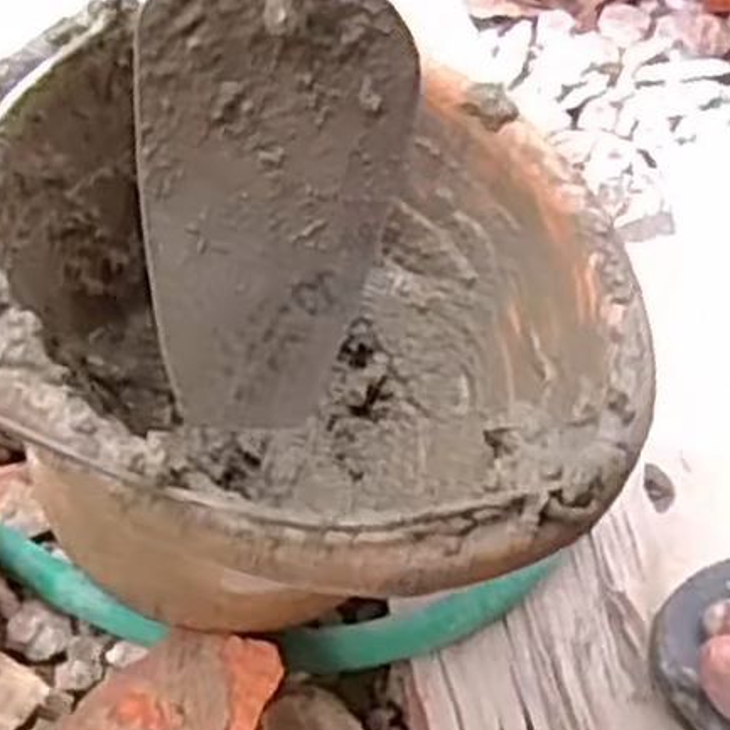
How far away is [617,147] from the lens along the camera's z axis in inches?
29.49

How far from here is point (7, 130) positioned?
42.1 cm

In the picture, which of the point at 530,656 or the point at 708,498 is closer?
the point at 530,656

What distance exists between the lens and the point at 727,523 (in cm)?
57.5

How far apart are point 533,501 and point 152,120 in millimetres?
162

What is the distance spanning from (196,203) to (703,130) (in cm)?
49.3

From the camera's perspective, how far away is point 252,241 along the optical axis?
36.4 centimetres

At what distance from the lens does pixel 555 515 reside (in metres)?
0.389

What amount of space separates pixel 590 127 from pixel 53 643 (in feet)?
1.438

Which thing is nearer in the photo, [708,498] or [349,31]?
[349,31]

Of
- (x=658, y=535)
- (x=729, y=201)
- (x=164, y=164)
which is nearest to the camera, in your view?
(x=164, y=164)

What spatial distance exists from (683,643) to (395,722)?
126 mm

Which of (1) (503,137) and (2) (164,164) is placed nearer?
(2) (164,164)

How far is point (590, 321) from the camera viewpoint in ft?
1.531

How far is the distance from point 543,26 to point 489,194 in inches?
13.62

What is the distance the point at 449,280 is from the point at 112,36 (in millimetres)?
175

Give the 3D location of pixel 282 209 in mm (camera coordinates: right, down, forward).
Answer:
(-25, -46, 366)

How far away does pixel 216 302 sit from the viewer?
0.363 m

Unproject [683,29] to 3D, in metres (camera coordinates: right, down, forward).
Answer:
(0.211, -0.222, 0.808)

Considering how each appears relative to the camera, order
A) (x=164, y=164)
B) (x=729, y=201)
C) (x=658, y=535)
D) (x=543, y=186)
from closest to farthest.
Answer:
(x=164, y=164), (x=543, y=186), (x=658, y=535), (x=729, y=201)

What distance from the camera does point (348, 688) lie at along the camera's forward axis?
542 mm

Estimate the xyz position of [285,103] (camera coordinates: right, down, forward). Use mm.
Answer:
(-23, -77, 362)

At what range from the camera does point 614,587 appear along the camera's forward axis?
1.809 ft
